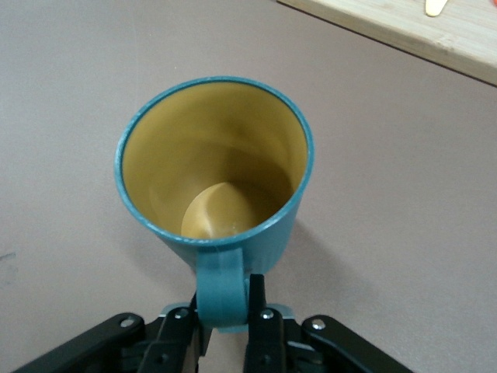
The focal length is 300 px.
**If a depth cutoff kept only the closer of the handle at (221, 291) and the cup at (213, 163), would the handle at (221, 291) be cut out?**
no

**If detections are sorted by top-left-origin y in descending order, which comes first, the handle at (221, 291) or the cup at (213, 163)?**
the handle

